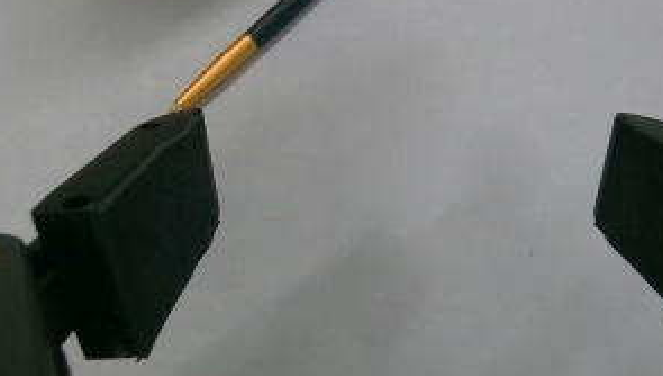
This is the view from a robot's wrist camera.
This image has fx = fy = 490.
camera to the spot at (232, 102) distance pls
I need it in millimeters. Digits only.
171
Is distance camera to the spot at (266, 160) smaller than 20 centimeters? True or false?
true
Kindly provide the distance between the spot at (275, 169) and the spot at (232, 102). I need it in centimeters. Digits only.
3.2
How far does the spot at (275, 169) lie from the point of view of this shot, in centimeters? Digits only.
15.7
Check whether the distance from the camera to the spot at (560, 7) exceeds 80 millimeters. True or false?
true
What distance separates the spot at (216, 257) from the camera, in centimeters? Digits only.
14.5
